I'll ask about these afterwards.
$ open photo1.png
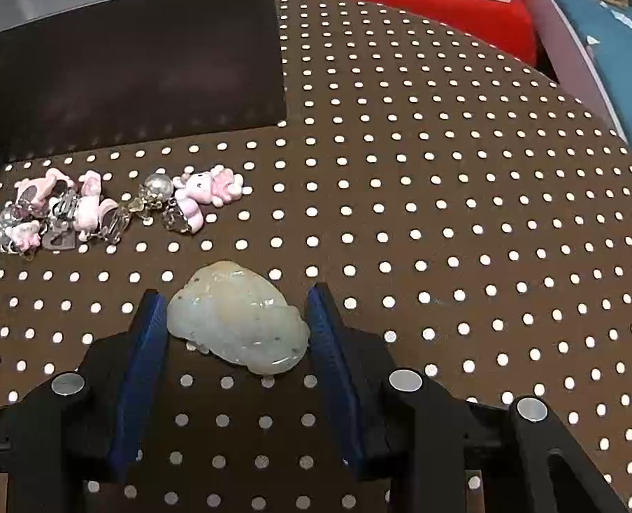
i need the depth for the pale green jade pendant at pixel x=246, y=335 4.7 in.
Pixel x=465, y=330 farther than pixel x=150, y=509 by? 1.2 in.
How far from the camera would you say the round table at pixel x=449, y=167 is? 6.5 in.
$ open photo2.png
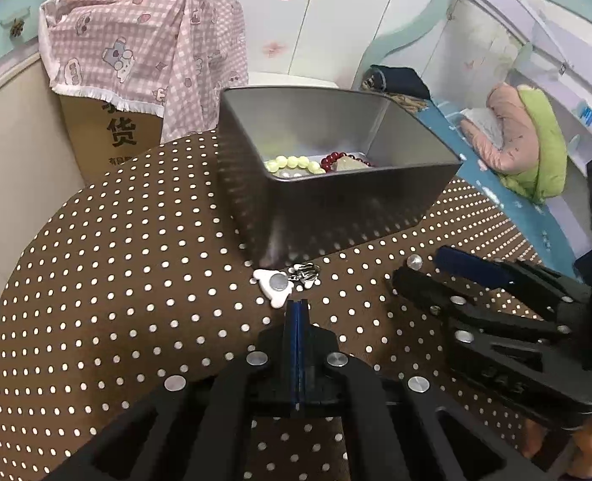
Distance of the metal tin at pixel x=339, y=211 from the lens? 5.0 in.
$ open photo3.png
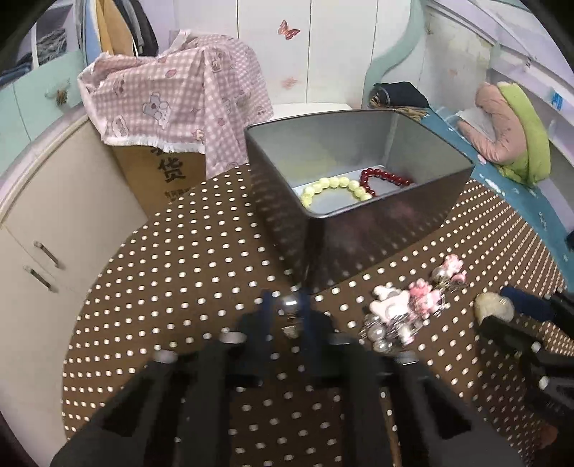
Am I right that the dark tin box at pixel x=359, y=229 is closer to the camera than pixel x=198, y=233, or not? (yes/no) Yes.
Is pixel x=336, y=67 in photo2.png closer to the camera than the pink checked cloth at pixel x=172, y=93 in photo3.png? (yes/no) No.
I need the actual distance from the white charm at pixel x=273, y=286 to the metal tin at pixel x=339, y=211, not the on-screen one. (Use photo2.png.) 2.1 in.
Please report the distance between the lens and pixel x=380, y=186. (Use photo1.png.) 6.3 in.
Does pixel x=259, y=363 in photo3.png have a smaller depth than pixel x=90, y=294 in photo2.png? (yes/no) Yes.
